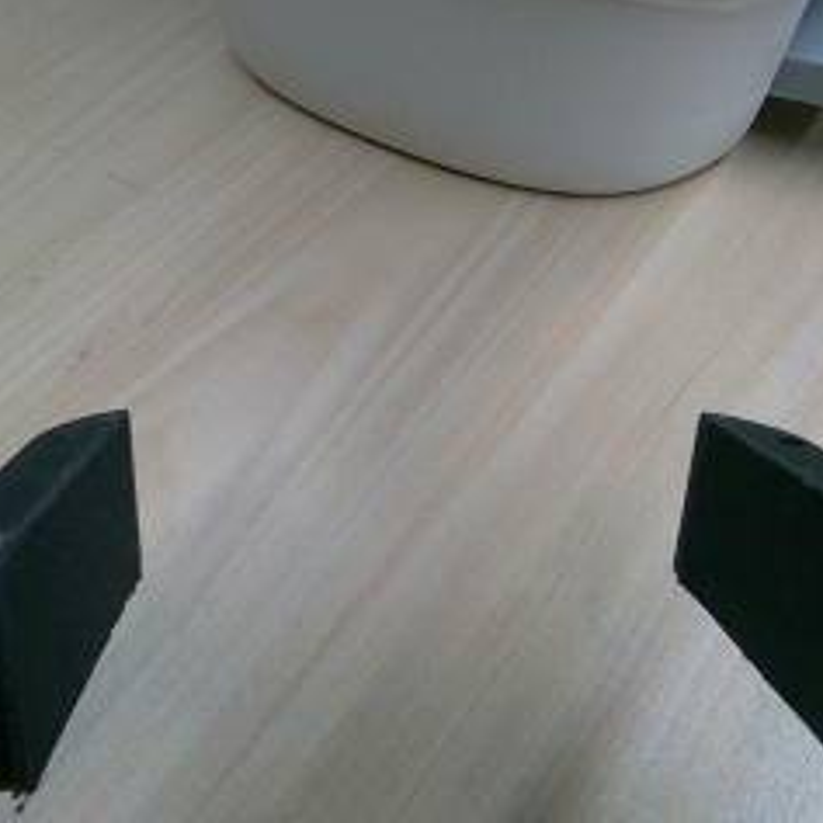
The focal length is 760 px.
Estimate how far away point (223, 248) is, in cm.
20.5
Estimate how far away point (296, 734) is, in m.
0.134
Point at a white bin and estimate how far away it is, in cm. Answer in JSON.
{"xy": [529, 74], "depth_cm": 17.3}
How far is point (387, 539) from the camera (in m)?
0.153
